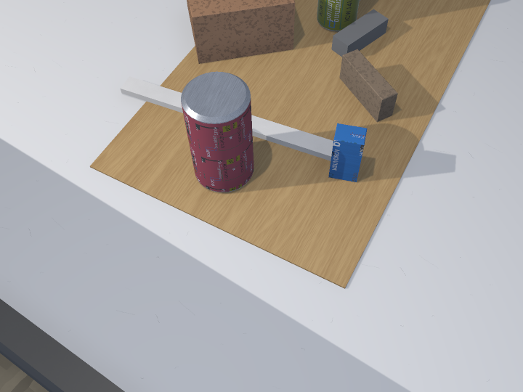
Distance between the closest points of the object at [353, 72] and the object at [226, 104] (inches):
6.1
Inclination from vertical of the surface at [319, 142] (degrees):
90
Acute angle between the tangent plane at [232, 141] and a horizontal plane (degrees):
90
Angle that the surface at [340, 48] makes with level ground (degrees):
90
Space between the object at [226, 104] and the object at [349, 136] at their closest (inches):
3.3
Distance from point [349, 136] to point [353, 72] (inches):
5.2
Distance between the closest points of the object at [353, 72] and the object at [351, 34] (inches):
0.9
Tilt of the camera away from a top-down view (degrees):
33
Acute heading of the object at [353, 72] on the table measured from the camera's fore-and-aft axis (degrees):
27
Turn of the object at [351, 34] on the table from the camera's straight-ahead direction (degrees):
50
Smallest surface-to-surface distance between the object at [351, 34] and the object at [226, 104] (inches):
7.6
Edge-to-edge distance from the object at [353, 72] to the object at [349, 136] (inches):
2.7
